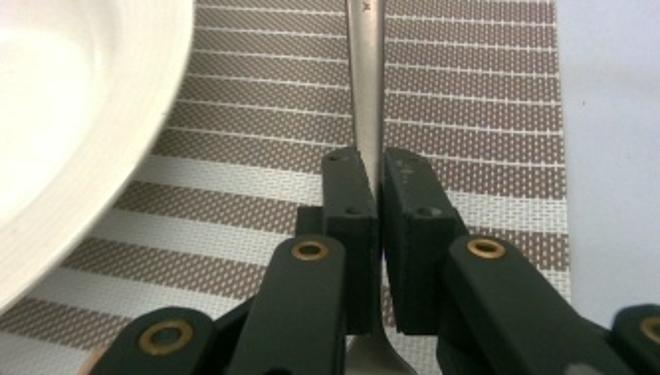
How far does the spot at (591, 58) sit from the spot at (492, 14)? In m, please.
around 0.041m
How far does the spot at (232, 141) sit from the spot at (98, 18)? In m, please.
around 0.070m
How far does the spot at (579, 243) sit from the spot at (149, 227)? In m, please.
around 0.137m
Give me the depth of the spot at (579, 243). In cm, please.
around 12.6cm
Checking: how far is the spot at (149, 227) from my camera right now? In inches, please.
around 5.8in
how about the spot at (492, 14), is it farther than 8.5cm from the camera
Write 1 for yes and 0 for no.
1
